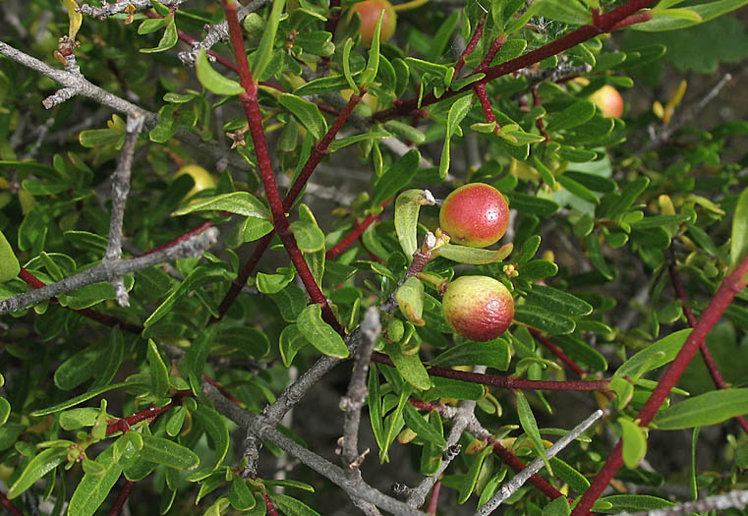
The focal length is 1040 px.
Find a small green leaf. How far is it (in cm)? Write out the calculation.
Position in the image: (229, 205)
Opposite edges: (175, 210), (266, 207)
Size in pixels = √((266 − 175)² + (210 − 207)²) = 91 px
Physical size ≈ 1.6 cm
Distance = focal length × physical size / size in pixels = 1040 × 1.6 / 91 = 18.3 cm
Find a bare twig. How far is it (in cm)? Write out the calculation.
Position in the image: (122, 200)
Opposite edges: (120, 306), (130, 115)
Size in pixels = √((130 − 120)² + (306 − 115)²) = 191 px
Physical size ≈ 3.0 cm
Distance = focal length × physical size / size in pixels = 1040 × 3.0 / 191 = 16.3 cm
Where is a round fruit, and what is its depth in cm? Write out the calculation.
Position in the image: (478, 308)
Opposite edges: (444, 296), (512, 318)
Size in pixels = √((512 − 444)² + (318 − 296)²) = 71 px
Physical size ≈ 1.2 cm
Distance = focal length × physical size / size in pixels = 1040 × 1.2 / 71 = 17.6 cm
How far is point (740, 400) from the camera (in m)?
0.16
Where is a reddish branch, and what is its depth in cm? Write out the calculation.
Position in the image: (289, 203)
Opposite edges: (218, 317), (362, 91)
Size in pixels = √((362 − 218)² + (317 − 91)²) = 268 px
Physical size ≈ 4.9 cm
Distance = focal length × physical size / size in pixels = 1040 × 4.9 / 268 = 19.0 cm
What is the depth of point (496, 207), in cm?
19.2
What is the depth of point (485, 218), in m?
0.19
